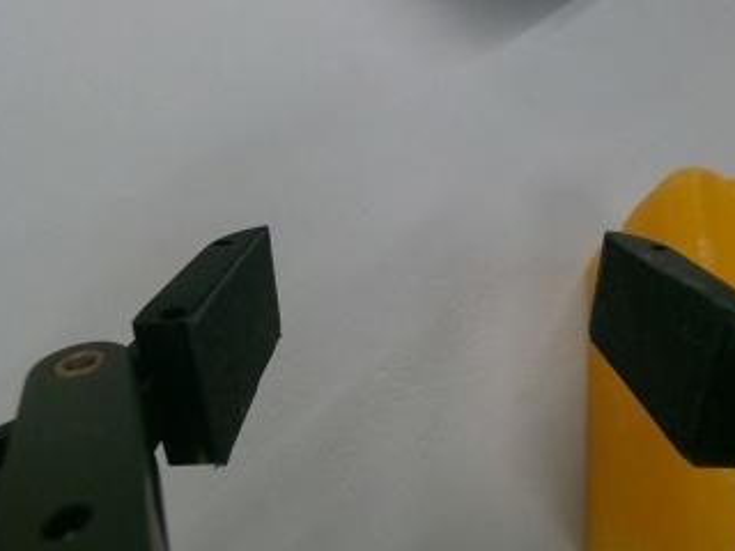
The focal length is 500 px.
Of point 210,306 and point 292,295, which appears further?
point 292,295

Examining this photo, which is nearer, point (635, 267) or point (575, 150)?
point (635, 267)

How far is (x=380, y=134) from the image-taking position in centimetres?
21.2

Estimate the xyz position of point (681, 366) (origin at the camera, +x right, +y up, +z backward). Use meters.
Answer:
(0.051, -0.015, -0.077)

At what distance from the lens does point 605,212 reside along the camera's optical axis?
0.197m

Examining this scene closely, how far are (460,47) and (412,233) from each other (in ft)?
0.330

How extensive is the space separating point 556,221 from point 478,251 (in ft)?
0.117

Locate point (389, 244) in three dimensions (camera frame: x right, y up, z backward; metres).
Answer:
(0.009, 0.012, -0.193)

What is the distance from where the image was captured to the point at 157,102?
8.63 inches

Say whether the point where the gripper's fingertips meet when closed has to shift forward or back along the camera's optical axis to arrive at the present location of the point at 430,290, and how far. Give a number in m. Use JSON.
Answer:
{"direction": "forward", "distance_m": 0.078}

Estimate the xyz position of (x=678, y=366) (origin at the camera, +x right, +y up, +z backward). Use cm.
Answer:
(5.1, -1.5, -7.7)

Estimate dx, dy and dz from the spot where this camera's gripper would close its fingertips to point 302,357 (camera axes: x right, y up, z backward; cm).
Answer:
(-3.5, -3.3, -6.9)

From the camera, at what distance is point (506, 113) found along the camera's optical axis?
0.709 feet

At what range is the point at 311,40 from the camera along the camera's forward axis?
233 mm

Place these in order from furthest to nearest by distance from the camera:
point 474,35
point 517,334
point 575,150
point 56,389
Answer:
point 474,35 → point 575,150 → point 517,334 → point 56,389

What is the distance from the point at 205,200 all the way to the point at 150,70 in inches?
2.90

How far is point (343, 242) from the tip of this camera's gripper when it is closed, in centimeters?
8.9

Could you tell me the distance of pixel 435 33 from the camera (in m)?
0.234

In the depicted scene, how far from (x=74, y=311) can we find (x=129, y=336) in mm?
23

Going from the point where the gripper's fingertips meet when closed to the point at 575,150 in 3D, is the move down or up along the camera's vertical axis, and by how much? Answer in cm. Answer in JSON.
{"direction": "up", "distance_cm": 4.9}

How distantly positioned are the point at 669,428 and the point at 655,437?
0.055 m

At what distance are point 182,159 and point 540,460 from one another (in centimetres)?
17.8

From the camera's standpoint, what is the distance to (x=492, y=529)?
0.506 feet

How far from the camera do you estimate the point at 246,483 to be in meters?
0.161

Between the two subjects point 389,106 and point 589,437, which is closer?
point 589,437

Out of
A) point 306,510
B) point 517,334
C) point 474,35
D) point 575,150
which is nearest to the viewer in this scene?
point 306,510

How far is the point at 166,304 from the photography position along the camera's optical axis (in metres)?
0.079
